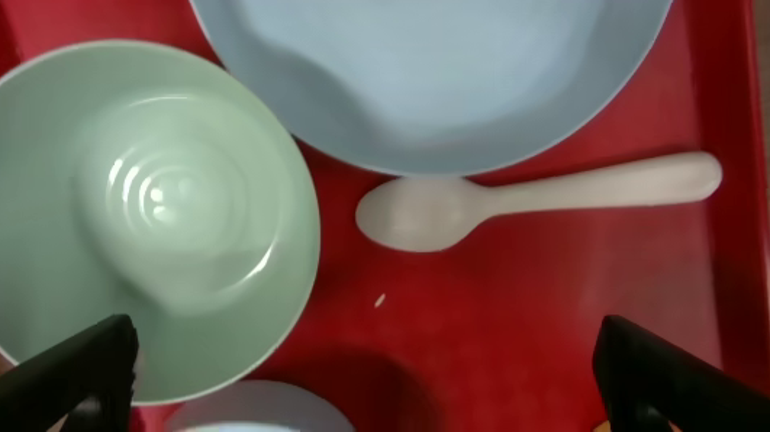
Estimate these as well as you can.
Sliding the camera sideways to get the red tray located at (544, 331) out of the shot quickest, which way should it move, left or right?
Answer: left
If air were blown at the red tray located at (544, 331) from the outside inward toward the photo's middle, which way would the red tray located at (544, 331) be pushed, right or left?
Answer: left
